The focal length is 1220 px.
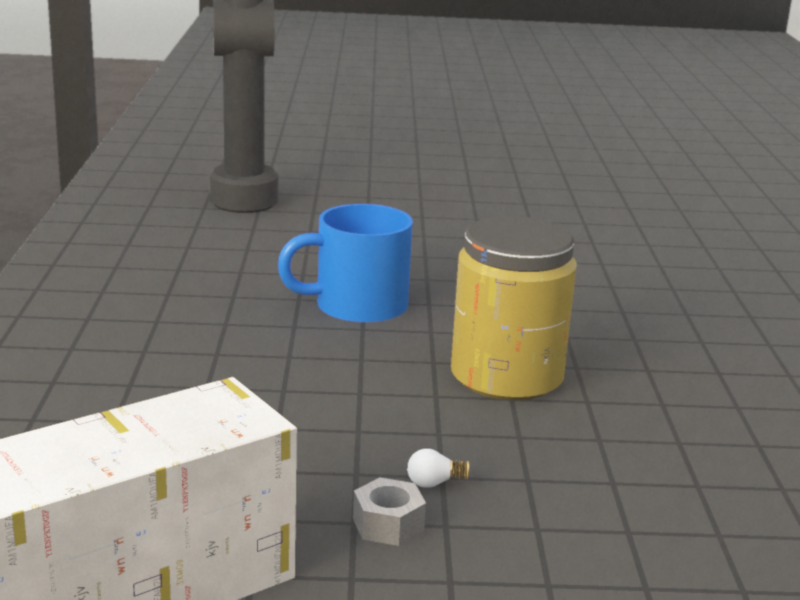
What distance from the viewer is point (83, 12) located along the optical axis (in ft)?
9.649

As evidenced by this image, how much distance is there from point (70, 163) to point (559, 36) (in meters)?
1.449

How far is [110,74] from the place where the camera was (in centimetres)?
495.1

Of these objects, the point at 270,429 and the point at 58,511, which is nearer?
the point at 58,511

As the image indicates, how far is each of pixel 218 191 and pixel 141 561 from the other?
0.667 m

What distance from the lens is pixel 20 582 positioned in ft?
1.903

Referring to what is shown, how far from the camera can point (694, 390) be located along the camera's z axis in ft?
3.037

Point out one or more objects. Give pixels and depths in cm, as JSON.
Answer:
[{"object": "bulb", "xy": [434, 468], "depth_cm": 77.0}, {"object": "nut", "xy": [389, 511], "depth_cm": 71.9}]

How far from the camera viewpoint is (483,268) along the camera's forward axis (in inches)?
34.03

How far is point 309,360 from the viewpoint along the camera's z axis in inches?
37.10

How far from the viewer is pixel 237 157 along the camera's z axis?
48.46 inches

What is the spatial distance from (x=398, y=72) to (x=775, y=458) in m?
1.141

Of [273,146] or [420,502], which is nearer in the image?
[420,502]

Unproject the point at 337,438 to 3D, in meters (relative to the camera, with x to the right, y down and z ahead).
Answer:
(-0.043, 0.095, 0.835)

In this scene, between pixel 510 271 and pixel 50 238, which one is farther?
pixel 50 238

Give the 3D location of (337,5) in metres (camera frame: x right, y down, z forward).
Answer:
(-0.116, -0.548, 2.275)

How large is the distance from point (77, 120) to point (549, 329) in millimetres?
2394

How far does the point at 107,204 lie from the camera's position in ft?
4.094
